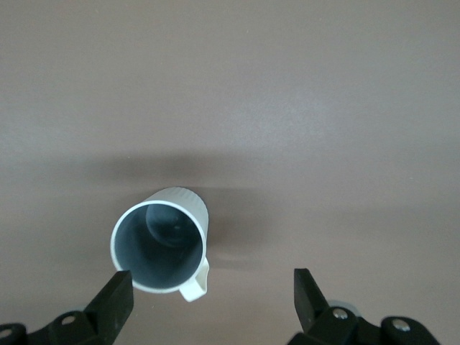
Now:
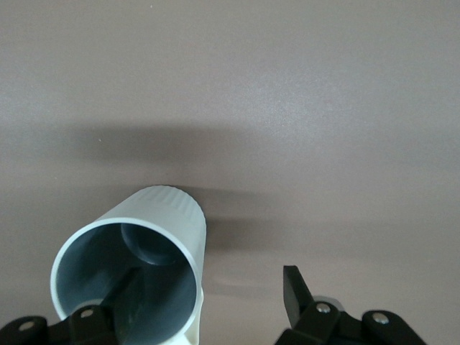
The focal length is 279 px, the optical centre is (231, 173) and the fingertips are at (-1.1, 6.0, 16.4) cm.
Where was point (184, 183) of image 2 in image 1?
[191, 185]
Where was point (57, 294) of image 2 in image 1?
[114, 252]
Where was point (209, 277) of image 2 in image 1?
[212, 253]
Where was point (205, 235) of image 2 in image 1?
[208, 222]
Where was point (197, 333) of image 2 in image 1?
[205, 283]
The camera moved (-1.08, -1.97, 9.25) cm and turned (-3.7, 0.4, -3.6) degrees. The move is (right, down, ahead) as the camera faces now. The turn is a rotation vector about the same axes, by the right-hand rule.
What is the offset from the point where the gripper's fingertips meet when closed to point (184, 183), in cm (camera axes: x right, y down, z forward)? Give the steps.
In image 1: (191, 185)
Lens distortion: small
Corrected for the turn = (191, 185) rotated by (3.7, -0.4, 3.6) degrees = (189, 164)
Parallax in y = 164 - 183 = -19 px
Pixels from centre = 164 - 173 = -9 px
Depth = (focal length · move down - pixels from centre · move ahead) / parallax = (279 · (-1.97) - (-9) · 9.25) / (-19) = (-549.63 - (-83.25)) / (-19) = -466.38 / (-19) = 24.5 cm
Right of the camera = (x - centre x) · depth / focal length = (184 - 231) · 24.5 / 279 = -4.1 cm
Down from the camera = (y - centre y) · depth / focal length = (183 - 173) · 24.5 / 279 = 0.9 cm
Offset = (right, down, depth) - fingertips = (-4.1, 0.9, 24.5) - (-1.1, 6.0, 16.4) = (-3.0, -5.1, 8.1) cm
Between the fingers? no
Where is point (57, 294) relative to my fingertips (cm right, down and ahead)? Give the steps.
In image 1: (114, 252)
Lens distortion: small
Corrected for the turn = (114, 252) rotated by (3.7, -0.4, 3.6) degrees = (109, 226)
Parallax in y = 226 - 294 = -68 px
Pixels from centre = 226 - 173 = 53 px
Depth = (focal length · move down - pixels from centre · move ahead) / parallax = (279 · (-1.97) - 53 · 9.25) / (-68) = (-549.63 - 490.25) / (-68) = -1039.88 / (-68) = 15.3 cm
Right of the camera ≈ -9.7 cm
Down from the camera ≈ 6.7 cm
Offset = (right, down, depth) - fingertips = (-9.7, 6.7, 15.3) - (-1.1, 6.0, 16.4) = (-8.6, 0.7, -1.1) cm
Between the fingers? no
